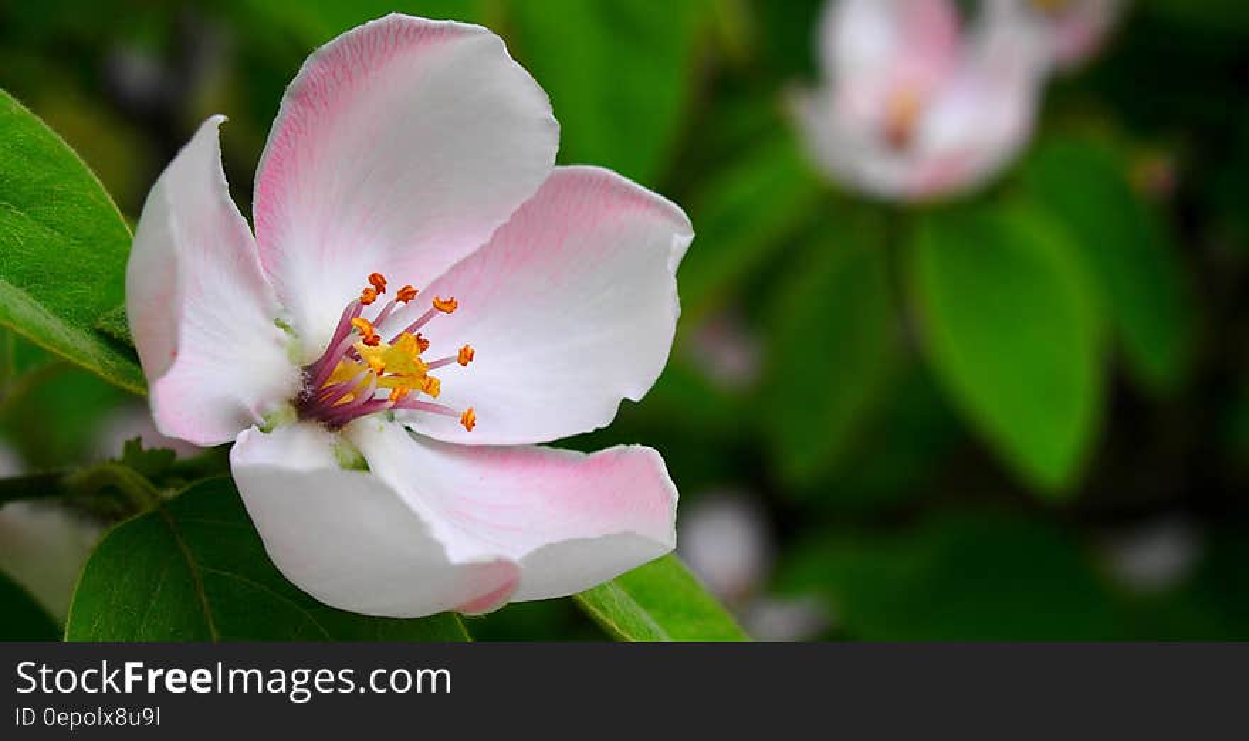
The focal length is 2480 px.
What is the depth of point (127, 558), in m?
0.151
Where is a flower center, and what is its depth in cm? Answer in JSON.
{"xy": [378, 364], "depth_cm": 16.2}
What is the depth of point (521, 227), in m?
0.165
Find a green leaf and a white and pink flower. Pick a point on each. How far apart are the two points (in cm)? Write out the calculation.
Green leaf: pixel (210, 584), depth: about 15.2 cm
White and pink flower: pixel (416, 330), depth: about 16.8 cm
Gap in the image plane: about 2.0 cm
Depth gap = 16.8 - 15.2 = 1.6 cm
Distance = sqrt(gap in the image plane^2 + depth gap^2) = sqrt(2.0^2 + 1.6^2) = 2.6 cm
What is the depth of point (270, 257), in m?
0.161
